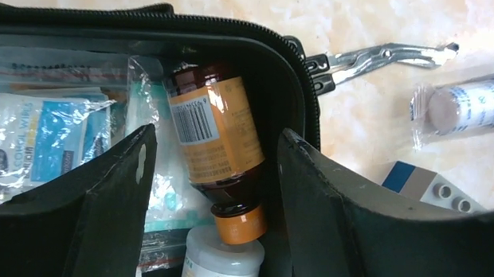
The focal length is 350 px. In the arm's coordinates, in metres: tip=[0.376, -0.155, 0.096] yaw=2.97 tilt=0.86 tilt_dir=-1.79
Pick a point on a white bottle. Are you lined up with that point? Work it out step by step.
White bottle: pixel (221, 261)
Spot straight below the gripper: (210, 130)
Error right in the image: about 0.006 m
Error up in the image: about -0.070 m
Image right, in the arm's axes = (cos(yaw), sin(yaw)) = (cos(2.97), sin(2.97)) = (-0.985, 0.171)
Image up, in the arm's axes = (-sin(yaw), cos(yaw)) = (-0.171, -0.985)
Move = error right * image right + error up * image up = 0.006 * (-0.985, 0.171) + (-0.070) * (-0.171, -0.985) = (0.006, 0.070) m
Goal = tip + move = (0.376, -0.155) + (0.006, 0.070) = (0.382, -0.085) m
Length of the move = sqrt(0.006^2 + 0.070^2) = 0.070 m
Lined up (within 0.02 m)? 0.070 >= 0.02, so no
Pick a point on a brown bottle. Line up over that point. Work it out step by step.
Brown bottle: pixel (221, 118)
Spot straight below the gripper: (210, 130)
Error right in the image: about 0.006 m
Error up in the image: about 0.006 m
Image right, in the arm's axes = (cos(yaw), sin(yaw)) = (cos(2.97), sin(2.97)) = (-0.985, 0.171)
Image up, in the arm's axes = (-sin(yaw), cos(yaw)) = (-0.171, -0.985)
Move = error right * image right + error up * image up = 0.006 * (-0.985, 0.171) + 0.006 * (-0.171, -0.985) = (-0.007, -0.005) m
Goal = tip + move = (0.376, -0.155) + (-0.007, -0.005) = (0.369, -0.160) m
Length of the move = sqrt((-0.007)^2 + (-0.005)^2) = 0.009 m
Lined up before moving (within 0.02 m)? 0.009 < 0.02, so yes
